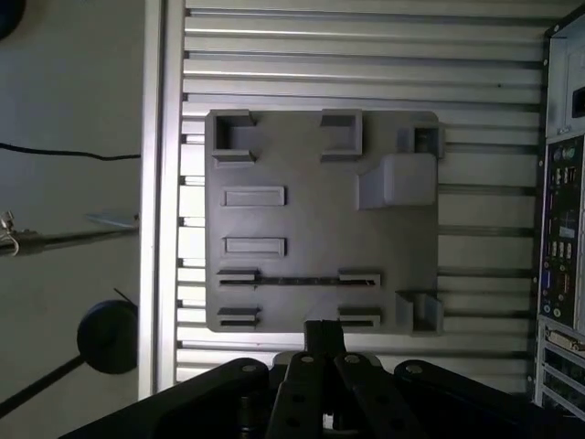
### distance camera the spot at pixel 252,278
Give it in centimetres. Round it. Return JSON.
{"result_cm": 32}

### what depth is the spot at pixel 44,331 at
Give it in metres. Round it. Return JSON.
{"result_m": 1.16}

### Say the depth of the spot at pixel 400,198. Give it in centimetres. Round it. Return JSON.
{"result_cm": 20}

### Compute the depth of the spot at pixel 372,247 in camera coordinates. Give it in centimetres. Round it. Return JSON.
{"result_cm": 34}

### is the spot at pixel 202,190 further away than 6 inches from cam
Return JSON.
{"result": true}

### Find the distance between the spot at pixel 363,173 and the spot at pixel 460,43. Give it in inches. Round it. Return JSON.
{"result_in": 6}

